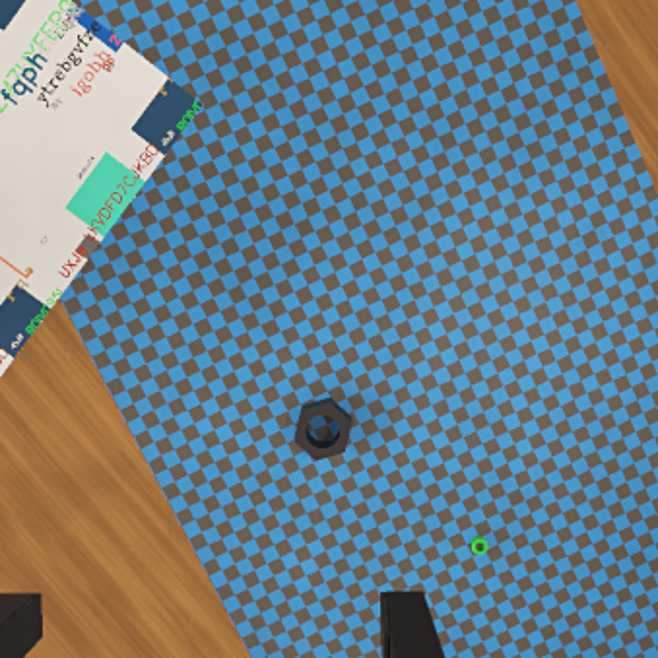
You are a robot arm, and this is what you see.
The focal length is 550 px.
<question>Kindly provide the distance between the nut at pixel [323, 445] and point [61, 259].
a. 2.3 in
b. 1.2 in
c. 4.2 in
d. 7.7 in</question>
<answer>d. 7.7 in</answer>
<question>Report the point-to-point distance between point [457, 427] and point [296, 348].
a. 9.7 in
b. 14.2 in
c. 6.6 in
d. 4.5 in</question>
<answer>d. 4.5 in</answer>
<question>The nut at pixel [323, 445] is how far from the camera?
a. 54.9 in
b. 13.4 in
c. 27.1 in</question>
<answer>b. 13.4 in</answer>
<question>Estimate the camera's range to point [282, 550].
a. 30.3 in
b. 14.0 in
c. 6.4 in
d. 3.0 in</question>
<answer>b. 14.0 in</answer>
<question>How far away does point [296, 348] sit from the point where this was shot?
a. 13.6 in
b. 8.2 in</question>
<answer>a. 13.6 in</answer>
